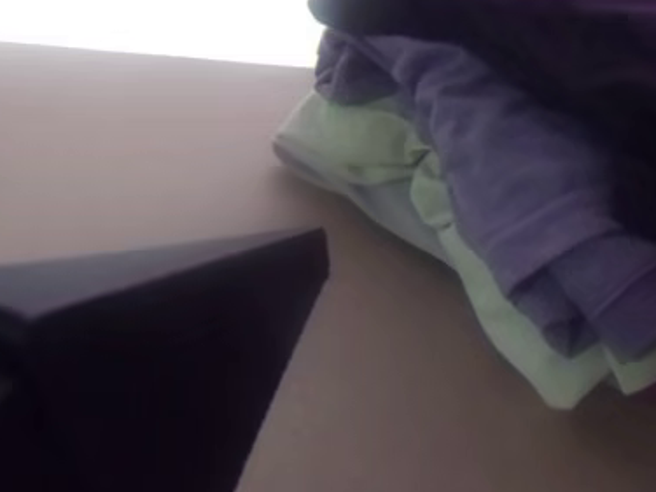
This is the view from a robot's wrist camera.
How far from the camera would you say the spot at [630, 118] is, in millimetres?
Roughly 189 mm.
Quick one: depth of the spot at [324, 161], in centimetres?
33.7 cm, roughly.
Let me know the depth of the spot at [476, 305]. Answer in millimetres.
Somewhere near 266 mm.
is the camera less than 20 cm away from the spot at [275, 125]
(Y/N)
N
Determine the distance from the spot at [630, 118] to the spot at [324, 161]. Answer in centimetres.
Close to 18.3 cm.
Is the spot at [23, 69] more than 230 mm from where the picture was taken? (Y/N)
Y
